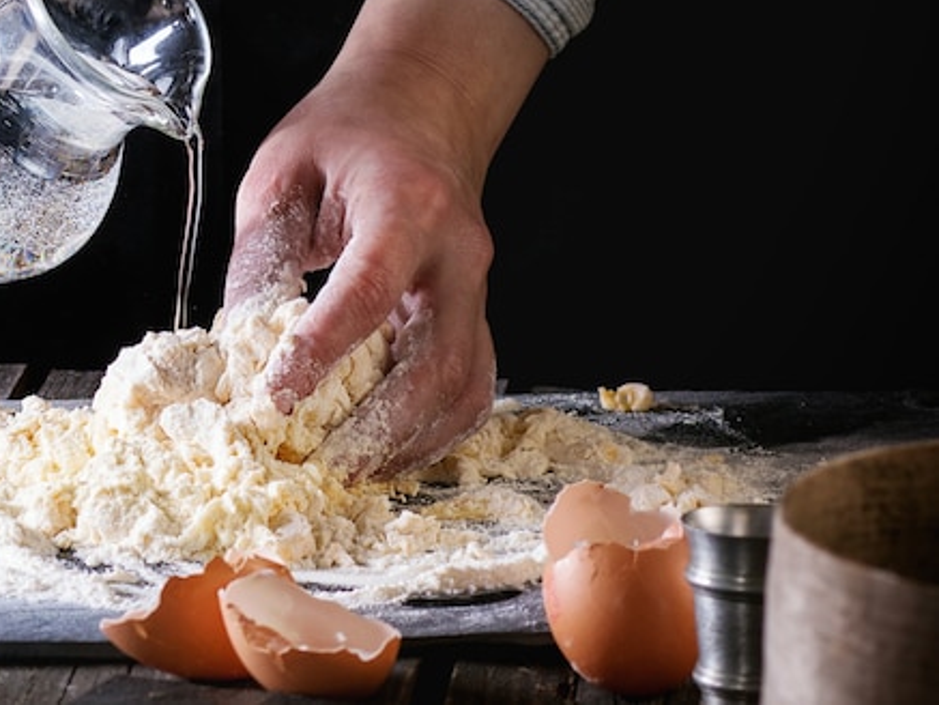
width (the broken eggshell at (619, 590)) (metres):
0.038
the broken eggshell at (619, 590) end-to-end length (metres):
0.056
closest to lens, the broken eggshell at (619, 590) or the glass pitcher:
broken eggshell
